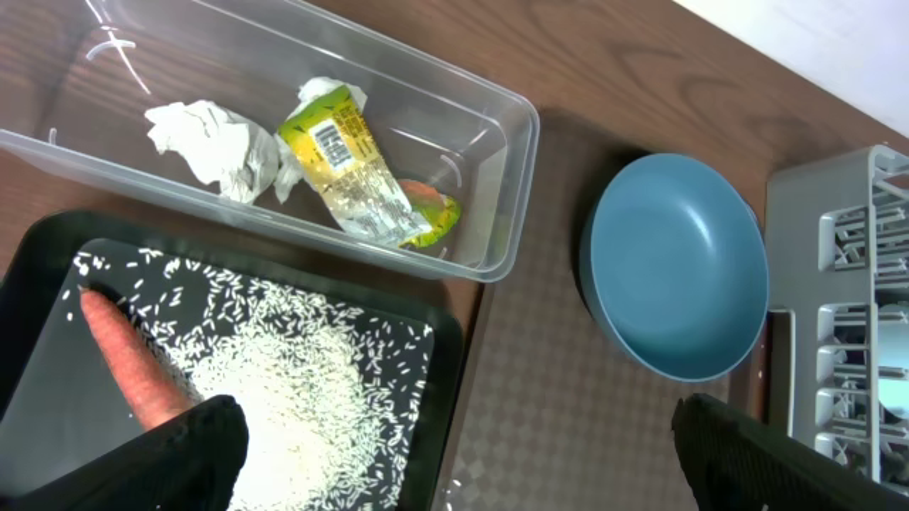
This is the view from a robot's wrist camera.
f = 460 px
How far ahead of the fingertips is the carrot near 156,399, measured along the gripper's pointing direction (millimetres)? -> 142 mm
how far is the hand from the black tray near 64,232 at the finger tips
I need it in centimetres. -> 32.4 cm
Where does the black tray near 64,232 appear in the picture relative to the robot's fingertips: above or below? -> above
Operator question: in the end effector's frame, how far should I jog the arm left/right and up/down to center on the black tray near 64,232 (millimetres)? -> 253 mm left; 43 mm down
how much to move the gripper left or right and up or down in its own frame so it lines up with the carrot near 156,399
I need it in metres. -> 0.185 m left; 0.131 m down
